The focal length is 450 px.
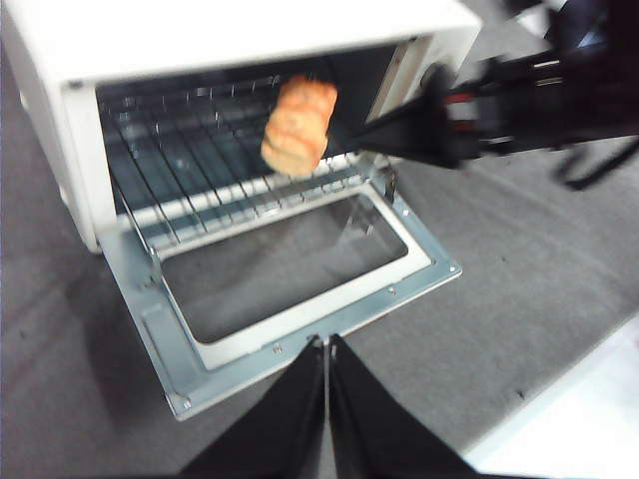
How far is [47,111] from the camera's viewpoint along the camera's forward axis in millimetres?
264

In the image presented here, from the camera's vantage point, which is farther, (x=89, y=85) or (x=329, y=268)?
(x=329, y=268)

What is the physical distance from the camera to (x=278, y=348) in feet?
1.144

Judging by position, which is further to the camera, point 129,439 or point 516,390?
point 516,390

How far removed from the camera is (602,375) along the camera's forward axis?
0.472 metres

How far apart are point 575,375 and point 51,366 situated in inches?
18.73

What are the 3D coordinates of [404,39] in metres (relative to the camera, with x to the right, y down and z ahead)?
(0.063, -0.162, 0.368)

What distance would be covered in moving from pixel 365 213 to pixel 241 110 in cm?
18.0

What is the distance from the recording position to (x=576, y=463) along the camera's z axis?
0.408 meters

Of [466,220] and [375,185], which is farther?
[466,220]

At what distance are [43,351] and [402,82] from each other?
1.222ft

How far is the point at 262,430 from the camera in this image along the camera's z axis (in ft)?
0.249

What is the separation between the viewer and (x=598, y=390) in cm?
45.9

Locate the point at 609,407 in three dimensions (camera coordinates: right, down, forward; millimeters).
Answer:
(280, 167, 451)

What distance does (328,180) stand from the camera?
0.476 m

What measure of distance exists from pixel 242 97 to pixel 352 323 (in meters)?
0.290

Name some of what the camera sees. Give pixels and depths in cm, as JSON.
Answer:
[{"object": "bread", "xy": [298, 126], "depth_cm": 38.9}]

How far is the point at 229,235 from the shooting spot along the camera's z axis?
0.413 m
